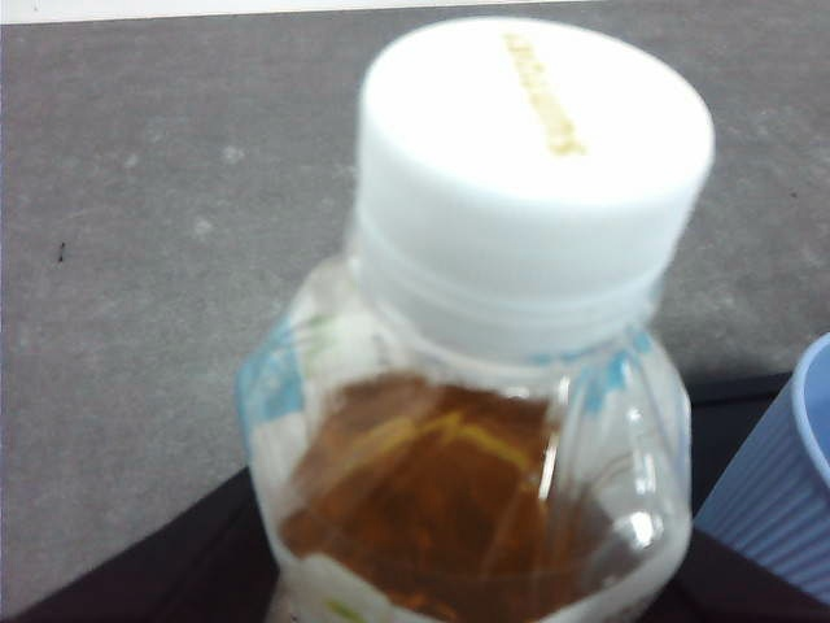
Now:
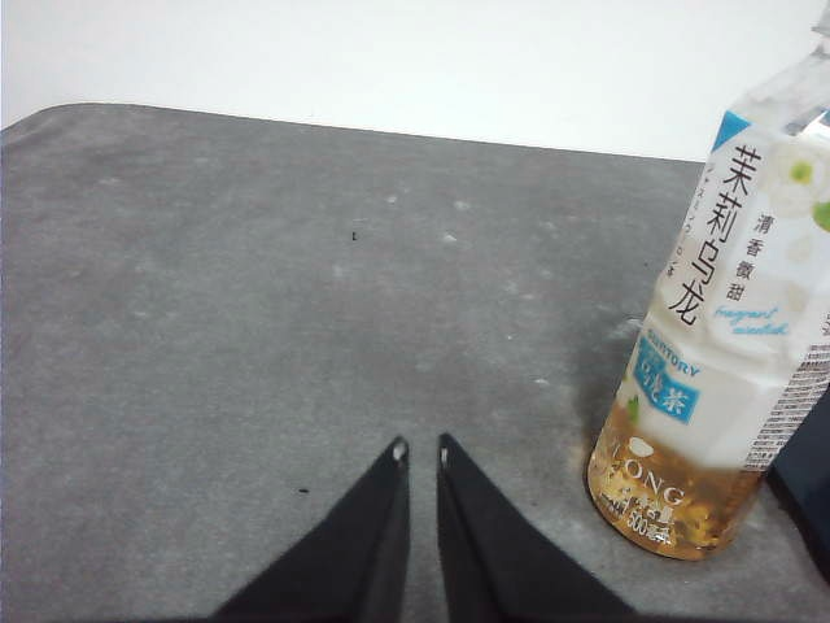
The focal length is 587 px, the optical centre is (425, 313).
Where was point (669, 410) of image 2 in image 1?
out of view
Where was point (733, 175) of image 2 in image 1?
moved
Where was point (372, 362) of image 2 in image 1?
[46, 517]
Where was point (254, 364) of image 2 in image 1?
out of view
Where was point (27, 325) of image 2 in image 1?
out of view
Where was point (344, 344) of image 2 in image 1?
[10, 489]
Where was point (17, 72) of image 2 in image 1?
out of view
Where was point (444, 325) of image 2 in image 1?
[164, 412]
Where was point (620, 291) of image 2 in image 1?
hidden
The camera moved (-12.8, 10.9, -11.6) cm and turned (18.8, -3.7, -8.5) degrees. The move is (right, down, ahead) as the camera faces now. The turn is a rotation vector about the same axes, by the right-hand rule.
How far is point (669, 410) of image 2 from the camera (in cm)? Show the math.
In image 1: out of view, so can't triangulate
Estimated depth ≈ 22.0 cm
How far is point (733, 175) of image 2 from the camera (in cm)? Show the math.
In image 1: it moved, so can't triangulate
Estimated depth ≈ 18.3 cm
